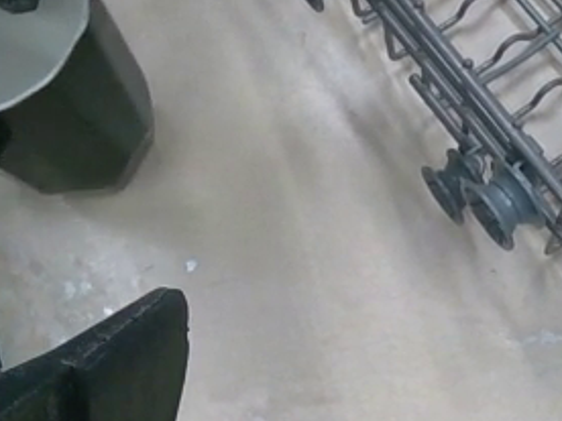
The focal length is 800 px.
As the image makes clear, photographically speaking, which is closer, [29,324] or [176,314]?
[176,314]

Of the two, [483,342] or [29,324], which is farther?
[29,324]

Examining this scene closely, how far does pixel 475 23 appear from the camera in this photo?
383mm

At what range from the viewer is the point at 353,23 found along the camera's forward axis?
399mm

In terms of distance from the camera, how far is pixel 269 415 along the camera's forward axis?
13.97 inches

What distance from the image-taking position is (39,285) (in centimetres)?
39.8

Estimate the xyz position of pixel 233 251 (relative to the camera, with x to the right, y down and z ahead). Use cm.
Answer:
(-2.1, 1.9, 38.1)

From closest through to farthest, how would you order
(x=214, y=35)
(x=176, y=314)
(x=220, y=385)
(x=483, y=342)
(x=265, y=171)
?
(x=176, y=314), (x=483, y=342), (x=220, y=385), (x=265, y=171), (x=214, y=35)

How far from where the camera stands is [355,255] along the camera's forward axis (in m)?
0.366

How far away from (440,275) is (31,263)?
0.195m

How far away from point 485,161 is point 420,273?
2.34 inches

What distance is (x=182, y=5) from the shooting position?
1.394 feet

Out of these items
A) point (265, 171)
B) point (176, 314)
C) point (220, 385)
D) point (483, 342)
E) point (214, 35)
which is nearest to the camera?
point (176, 314)

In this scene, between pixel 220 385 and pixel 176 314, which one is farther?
pixel 220 385

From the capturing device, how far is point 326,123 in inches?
15.27

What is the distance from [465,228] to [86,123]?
16.8 cm

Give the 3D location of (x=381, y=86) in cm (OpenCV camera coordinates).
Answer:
(4.9, -6.0, 38.6)

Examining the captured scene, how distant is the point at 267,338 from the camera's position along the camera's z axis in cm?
36.5

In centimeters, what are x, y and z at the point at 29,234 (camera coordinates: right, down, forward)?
(-11.9, 1.2, 40.7)

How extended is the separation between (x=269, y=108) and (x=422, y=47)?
0.366 ft

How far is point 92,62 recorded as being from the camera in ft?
1.055

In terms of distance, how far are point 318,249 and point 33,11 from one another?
153mm

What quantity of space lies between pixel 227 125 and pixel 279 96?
2.9 cm
